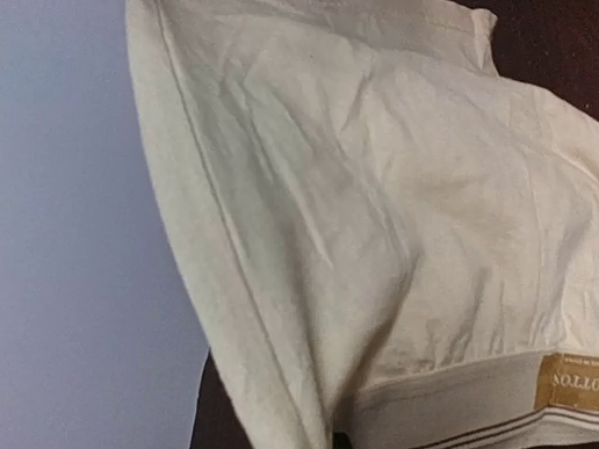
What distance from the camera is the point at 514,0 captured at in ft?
1.252

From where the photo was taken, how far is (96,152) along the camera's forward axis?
604 mm

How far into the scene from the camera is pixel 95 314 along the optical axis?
1.770 ft

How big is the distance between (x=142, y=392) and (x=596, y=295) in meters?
0.607

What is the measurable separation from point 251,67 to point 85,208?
55.7cm

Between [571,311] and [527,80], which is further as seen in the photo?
[527,80]

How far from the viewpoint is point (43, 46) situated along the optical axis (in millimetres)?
572

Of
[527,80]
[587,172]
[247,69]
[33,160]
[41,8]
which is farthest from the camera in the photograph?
[41,8]

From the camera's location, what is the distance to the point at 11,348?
1.458 ft

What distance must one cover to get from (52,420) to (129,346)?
17.4 centimetres

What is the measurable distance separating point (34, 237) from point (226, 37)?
548 mm

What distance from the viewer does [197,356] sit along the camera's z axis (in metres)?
0.620

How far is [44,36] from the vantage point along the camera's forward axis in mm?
577

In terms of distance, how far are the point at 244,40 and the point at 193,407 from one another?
60.9 centimetres

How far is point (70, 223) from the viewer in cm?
55.1

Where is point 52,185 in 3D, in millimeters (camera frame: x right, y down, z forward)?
(-397, -69, 545)

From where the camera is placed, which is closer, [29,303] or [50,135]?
[29,303]

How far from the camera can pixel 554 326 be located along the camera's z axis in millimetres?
145

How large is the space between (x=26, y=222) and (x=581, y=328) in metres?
0.664

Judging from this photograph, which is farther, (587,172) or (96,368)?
(96,368)

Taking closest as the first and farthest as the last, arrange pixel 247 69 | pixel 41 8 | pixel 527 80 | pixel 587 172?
pixel 247 69 → pixel 587 172 → pixel 527 80 → pixel 41 8

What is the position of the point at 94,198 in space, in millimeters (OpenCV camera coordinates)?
(-337, -46, 584)

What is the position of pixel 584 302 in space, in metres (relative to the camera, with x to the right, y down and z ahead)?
(0.129, 0.033, 0.142)
